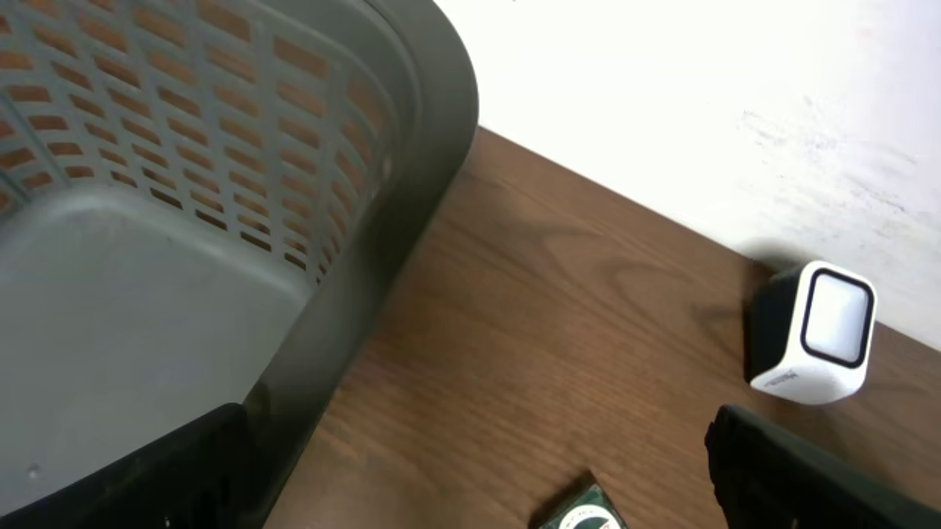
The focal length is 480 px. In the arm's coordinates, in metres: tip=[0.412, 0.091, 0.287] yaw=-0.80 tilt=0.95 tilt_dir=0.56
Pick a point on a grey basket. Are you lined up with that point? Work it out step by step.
Grey basket: at (237, 134)
Spot straight below the gripper: (355, 482)
Error right in the image ≈ -0.094 m
Error up in the image ≈ 0.161 m
Image right, in the arm's axes = (cos(yaw), sin(yaw)) = (cos(-0.80), sin(-0.80)) = (0.697, -0.717)
Image up, in the arm's axes = (-sin(yaw), cos(yaw)) = (0.717, 0.697)
Move = error right · image right + error up · image up = -0.094 · (0.697, -0.717) + 0.161 · (0.717, 0.697) = (0.050, 0.180) m
Target = tip + move = (0.412, 0.091) + (0.050, 0.180) = (0.462, 0.271) m
Distance to move = √(0.050² + 0.180²) = 0.187 m
Lined up (within 0.02 m)? 0.187 ≥ 0.02, so no
